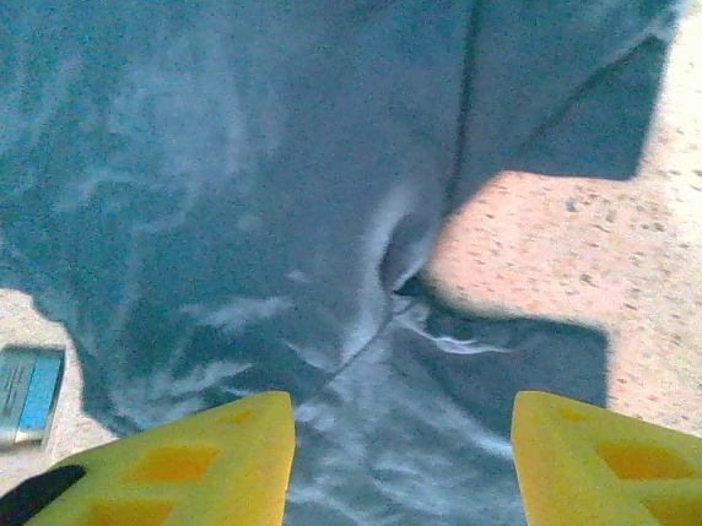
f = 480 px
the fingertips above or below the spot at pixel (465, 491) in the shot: above
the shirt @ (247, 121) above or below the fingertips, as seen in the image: above
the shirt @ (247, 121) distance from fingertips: 8 in
